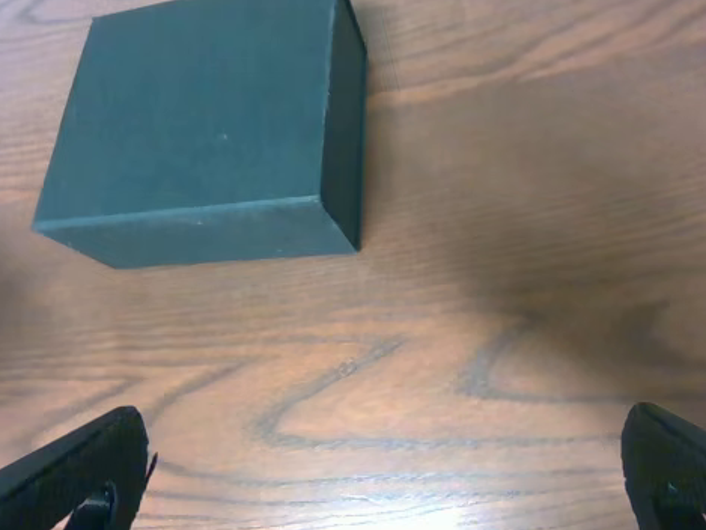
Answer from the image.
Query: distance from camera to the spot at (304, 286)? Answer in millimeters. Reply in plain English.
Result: Relative to the camera, the spot at (304, 286) sits at a depth of 349 mm.
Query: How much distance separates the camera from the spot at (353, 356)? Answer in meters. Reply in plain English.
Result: The distance between the lens and the spot at (353, 356) is 0.322 m.
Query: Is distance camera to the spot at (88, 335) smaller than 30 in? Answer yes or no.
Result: yes
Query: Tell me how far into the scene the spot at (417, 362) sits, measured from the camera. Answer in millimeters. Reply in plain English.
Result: The spot at (417, 362) sits 309 mm from the camera.
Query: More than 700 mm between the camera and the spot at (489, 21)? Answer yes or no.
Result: no
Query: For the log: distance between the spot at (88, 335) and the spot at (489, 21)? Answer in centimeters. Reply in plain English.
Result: The vector from the spot at (88, 335) to the spot at (489, 21) has a length of 40.0 cm.
